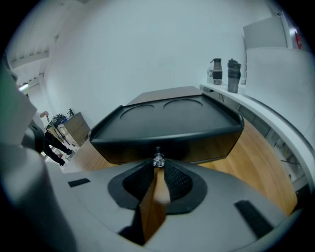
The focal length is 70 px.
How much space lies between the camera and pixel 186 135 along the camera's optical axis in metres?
0.10

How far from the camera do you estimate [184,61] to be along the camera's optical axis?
591 millimetres

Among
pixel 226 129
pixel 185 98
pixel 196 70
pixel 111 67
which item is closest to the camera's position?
pixel 226 129

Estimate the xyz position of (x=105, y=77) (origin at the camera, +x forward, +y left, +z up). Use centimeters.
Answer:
(76.3, 68.9, 61.1)

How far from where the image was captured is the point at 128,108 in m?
0.19

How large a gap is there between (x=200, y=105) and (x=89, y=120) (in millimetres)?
1929

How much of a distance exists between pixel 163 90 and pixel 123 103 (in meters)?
0.58

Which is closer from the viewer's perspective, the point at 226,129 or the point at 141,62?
the point at 226,129

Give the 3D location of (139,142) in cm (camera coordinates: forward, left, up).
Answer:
(10.8, 2.8, -2.9)

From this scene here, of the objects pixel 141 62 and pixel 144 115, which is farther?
pixel 141 62

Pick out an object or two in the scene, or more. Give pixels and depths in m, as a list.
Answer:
- small metal knob (158, 160): 0.101 m
- box (167, 123): 0.120 m

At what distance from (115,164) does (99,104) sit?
1312 millimetres

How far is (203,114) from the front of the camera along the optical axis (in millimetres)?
108

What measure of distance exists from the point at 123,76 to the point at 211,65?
0.96 metres

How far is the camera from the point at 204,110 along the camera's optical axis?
0.12 metres

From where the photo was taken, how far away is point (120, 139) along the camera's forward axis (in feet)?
0.32

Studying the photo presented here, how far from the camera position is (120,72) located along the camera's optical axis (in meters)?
0.72

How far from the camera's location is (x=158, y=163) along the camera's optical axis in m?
0.10
